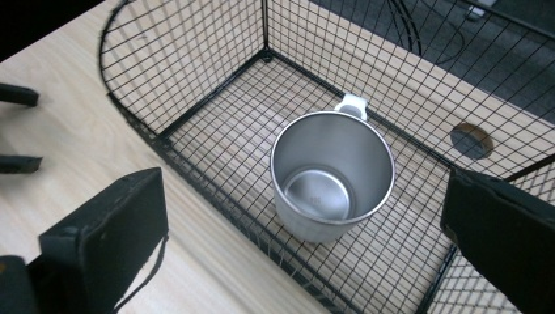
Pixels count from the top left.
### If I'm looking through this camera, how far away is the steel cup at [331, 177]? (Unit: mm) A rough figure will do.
288mm

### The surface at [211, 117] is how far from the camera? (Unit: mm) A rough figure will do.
348mm

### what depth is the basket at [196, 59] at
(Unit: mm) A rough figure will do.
388mm

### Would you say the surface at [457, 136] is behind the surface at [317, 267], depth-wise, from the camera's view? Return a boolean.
true

